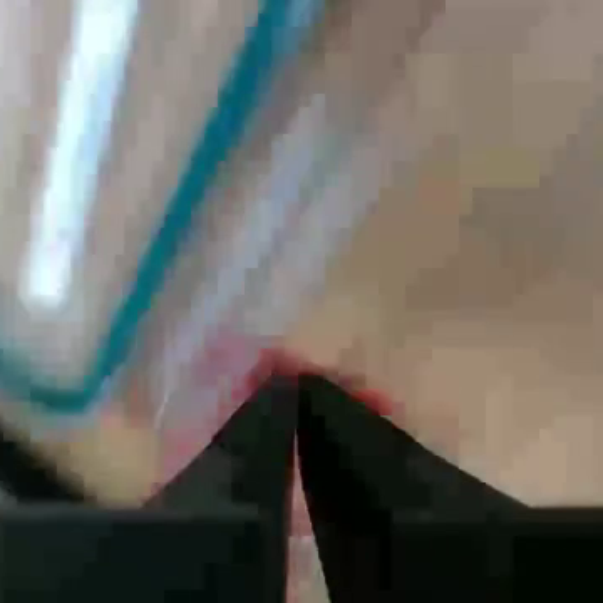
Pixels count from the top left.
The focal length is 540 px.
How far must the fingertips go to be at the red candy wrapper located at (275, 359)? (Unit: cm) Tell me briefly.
3.5 cm, roughly.

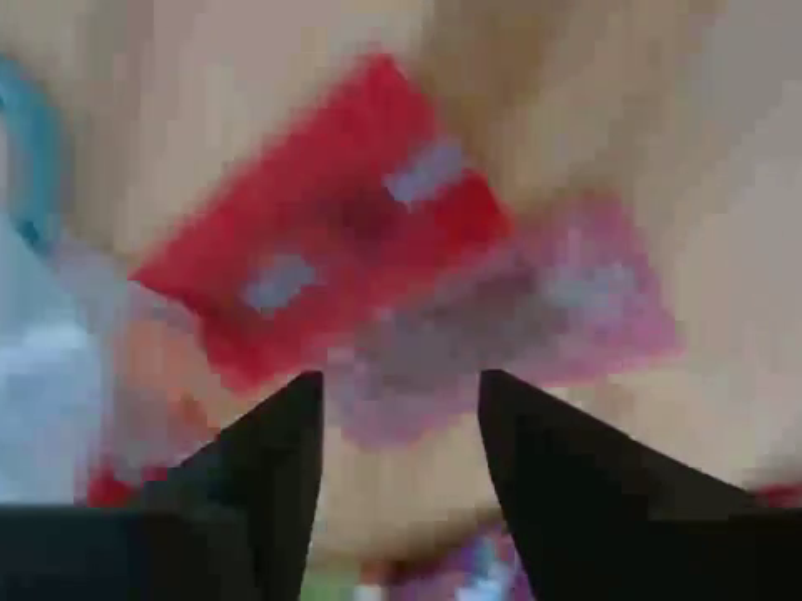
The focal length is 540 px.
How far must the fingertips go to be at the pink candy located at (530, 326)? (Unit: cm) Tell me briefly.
7.1 cm, roughly.

